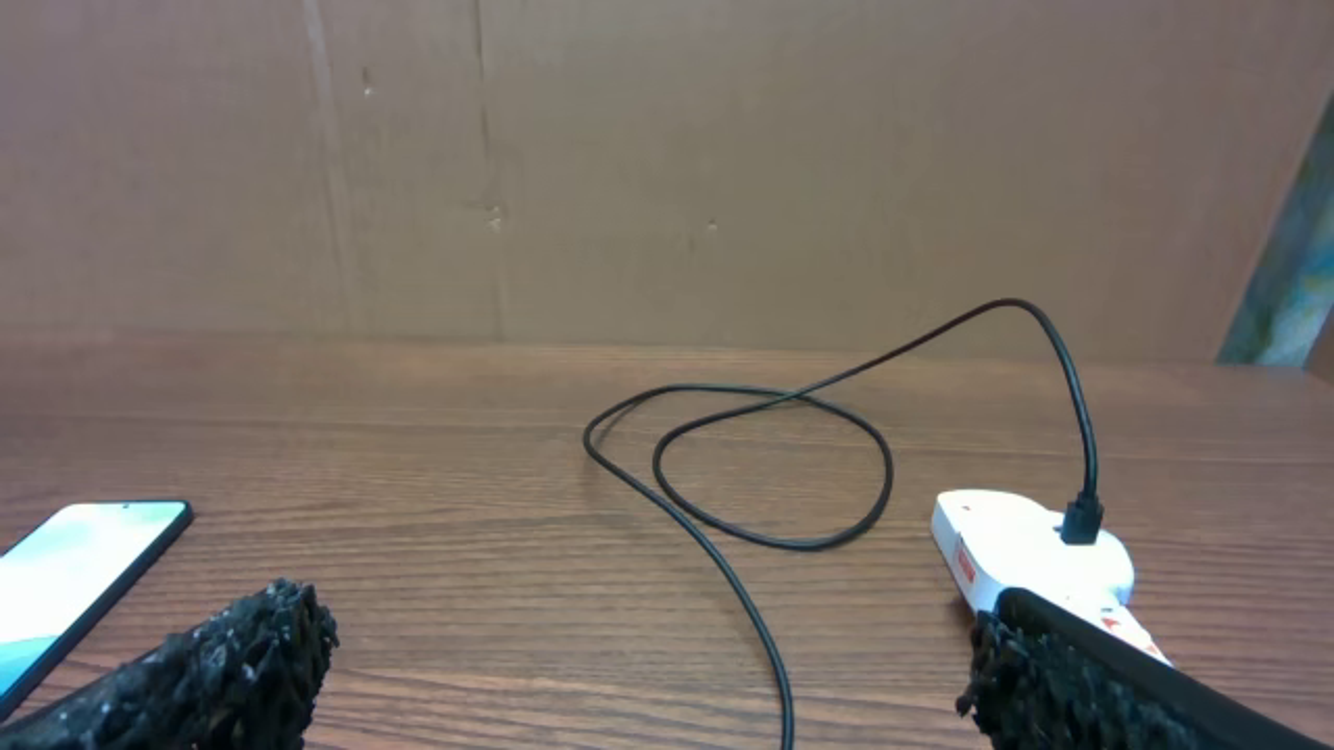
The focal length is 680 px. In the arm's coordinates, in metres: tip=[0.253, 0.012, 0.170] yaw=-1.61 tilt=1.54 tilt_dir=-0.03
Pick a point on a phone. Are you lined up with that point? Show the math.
Phone: pixel (76, 563)
Going straight down, the gripper lands: below the image
Error right in the image ≈ -0.307 m
Error up in the image ≈ 0.196 m
Image right, in the arm's axes = (cos(yaw), sin(yaw)) = (cos(-1.61), sin(-1.61)) = (-0.039, -0.999)
Image up, in the arm's axes = (-sin(yaw), cos(yaw)) = (0.999, -0.039)
Move = error right × image right + error up × image up = -0.307 × (-0.039, -0.999) + 0.196 × (0.999, -0.039) = (0.208, 0.299) m
New position = tip + move = (0.253, 0.012) + (0.208, 0.299) = (0.461, 0.311) m
Distance to move = √(0.208² + 0.299²) = 0.364 m
Lined up (within 0.02 m)? 0.364 ≥ 0.02, so no
